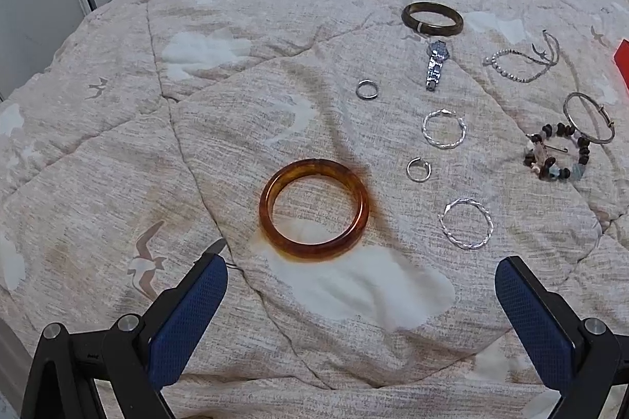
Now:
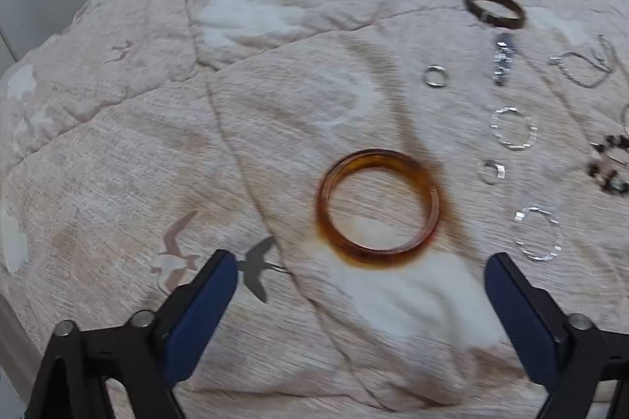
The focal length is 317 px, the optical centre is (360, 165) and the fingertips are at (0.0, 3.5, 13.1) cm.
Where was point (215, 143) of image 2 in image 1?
[176, 164]
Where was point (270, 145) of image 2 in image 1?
[221, 163]
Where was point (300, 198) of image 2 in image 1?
[246, 206]
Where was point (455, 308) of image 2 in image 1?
[384, 294]
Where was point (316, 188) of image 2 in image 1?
[259, 196]
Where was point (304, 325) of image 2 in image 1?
[251, 311]
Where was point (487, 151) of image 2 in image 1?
[416, 152]
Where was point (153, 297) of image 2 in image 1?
[130, 296]
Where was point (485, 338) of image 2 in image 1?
[413, 320]
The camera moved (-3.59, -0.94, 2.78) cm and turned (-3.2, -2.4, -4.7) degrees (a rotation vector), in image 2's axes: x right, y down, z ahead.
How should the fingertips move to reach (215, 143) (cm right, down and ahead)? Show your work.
In image 1: (176, 164)
Lens distortion: too large to triangulate
Depth by eye ≈ 19.4 cm
Right of the camera ≈ -9.6 cm
Down from the camera ≈ -1.4 cm
From the fingertips = (right, down, depth) - fingertips = (-9.6, -1.4, 19.4) - (0.0, 3.5, 13.1) = (-9.6, -4.9, 6.3) cm
Is that point where the fingertips would close? no
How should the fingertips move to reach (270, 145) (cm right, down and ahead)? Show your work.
In image 1: (221, 163)
Lens distortion: too large to triangulate
Depth by eye ≈ 19.8 cm
Right of the camera ≈ -5.8 cm
Down from the camera ≈ -1.2 cm
From the fingertips = (right, down, depth) - fingertips = (-5.8, -1.2, 19.8) - (0.0, 3.5, 13.1) = (-5.8, -4.7, 6.7) cm
Is that point where the fingertips would close? no
